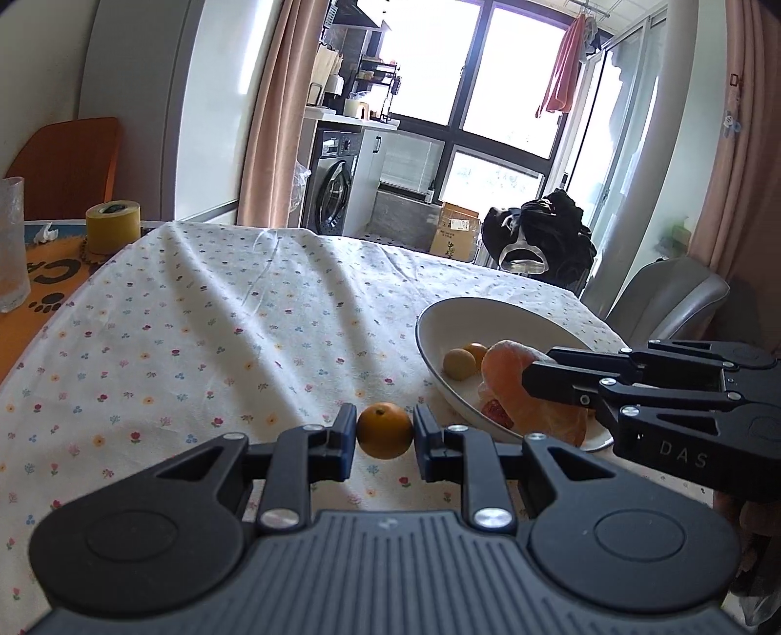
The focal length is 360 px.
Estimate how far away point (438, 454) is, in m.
0.099
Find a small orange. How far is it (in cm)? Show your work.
Position in the image: (383, 431)
Edges: (384, 402), (384, 459)
Size in pixels = 459 - 402 = 57 px
Actual size ≈ 2.2 cm
Distance = focal length × actual size / size in pixels = 360 × 2.2 / 57 = 13.9 cm
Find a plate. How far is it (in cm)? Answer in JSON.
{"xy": [454, 323], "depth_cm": 34.7}
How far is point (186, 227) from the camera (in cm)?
46.6
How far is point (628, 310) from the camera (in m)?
1.141
